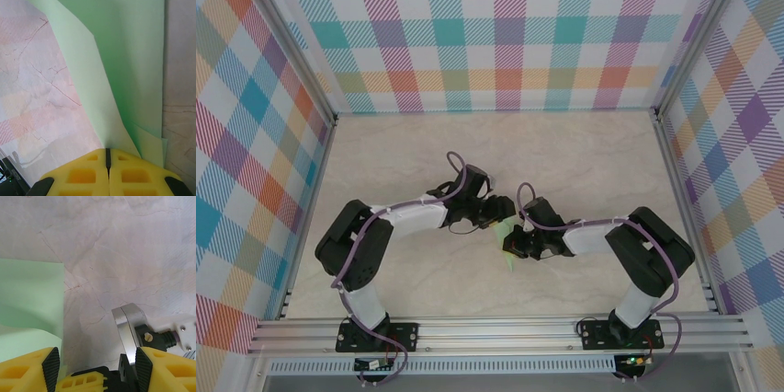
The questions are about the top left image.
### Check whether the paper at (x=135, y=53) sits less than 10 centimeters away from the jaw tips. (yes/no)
Yes

